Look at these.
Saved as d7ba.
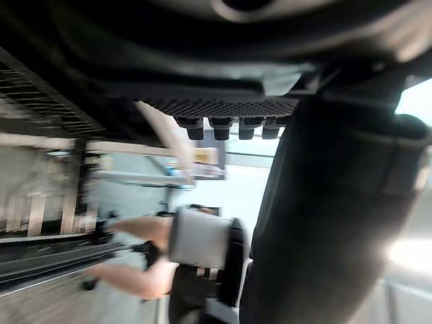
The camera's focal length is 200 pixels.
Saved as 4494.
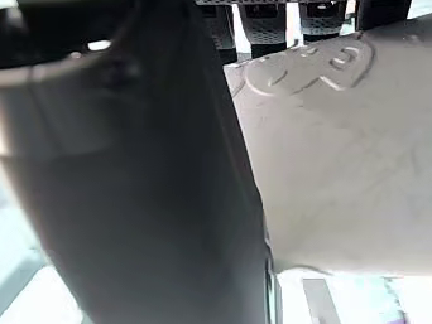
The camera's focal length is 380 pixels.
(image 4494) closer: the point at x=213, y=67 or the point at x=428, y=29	The point at x=213, y=67
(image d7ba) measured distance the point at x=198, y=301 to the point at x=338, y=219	0.23 meters
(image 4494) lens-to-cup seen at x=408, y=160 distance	0.08 meters
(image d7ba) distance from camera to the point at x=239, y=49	0.04 meters
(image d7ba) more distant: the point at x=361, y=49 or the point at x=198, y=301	The point at x=198, y=301
